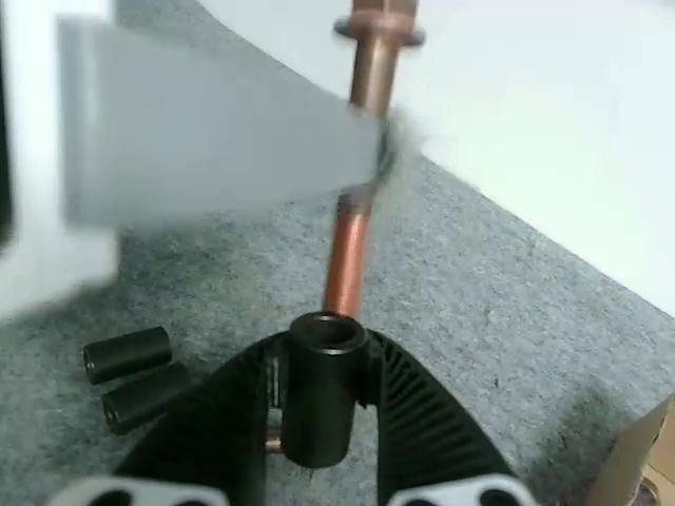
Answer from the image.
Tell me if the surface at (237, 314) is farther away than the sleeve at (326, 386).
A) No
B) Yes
B

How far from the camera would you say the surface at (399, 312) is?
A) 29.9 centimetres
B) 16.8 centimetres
A

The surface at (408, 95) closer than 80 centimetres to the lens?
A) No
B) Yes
B

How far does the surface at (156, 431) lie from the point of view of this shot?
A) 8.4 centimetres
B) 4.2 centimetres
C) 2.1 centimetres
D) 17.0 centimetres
A

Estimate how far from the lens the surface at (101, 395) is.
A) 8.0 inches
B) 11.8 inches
A

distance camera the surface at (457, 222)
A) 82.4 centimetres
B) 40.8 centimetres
B

